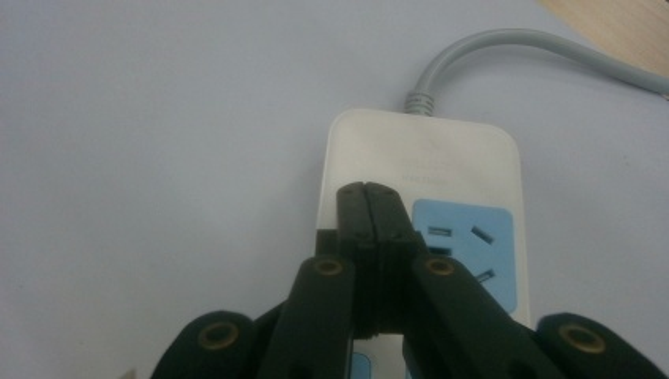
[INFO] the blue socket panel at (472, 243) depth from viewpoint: 11.4 cm.
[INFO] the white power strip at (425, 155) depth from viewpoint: 12.4 cm.
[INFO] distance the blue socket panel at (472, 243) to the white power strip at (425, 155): 3.5 cm.
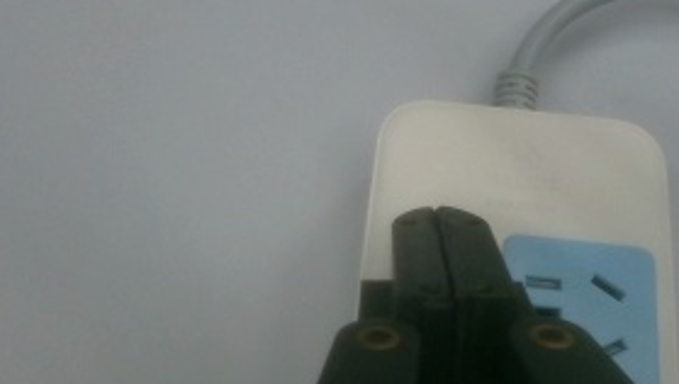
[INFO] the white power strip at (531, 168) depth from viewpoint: 12.4 cm.
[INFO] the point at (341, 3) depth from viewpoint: 17.9 cm.
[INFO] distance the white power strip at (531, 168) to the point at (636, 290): 3.6 cm.
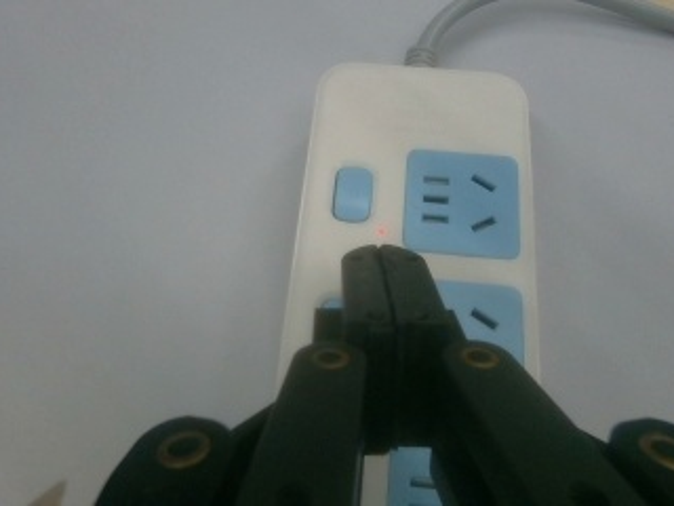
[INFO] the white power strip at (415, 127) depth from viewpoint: 14.8 cm.
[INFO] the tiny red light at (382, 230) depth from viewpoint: 13.7 cm.
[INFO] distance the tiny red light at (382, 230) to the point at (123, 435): 10.3 cm.
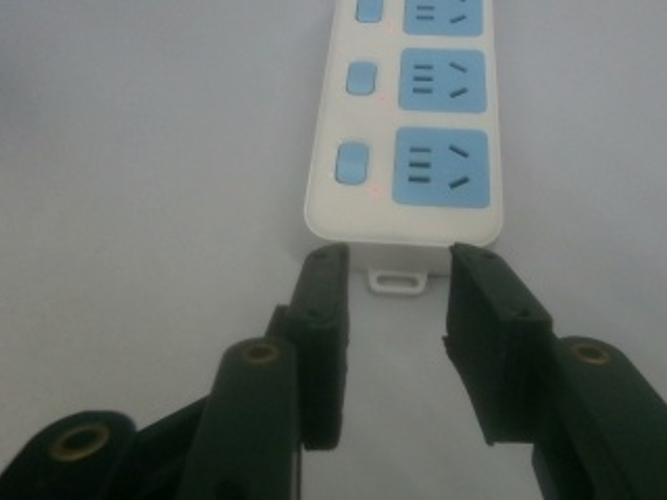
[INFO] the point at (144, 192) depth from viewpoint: 20.4 cm.
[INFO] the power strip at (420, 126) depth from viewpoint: 17.3 cm.
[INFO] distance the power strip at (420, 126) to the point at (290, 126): 6.7 cm.
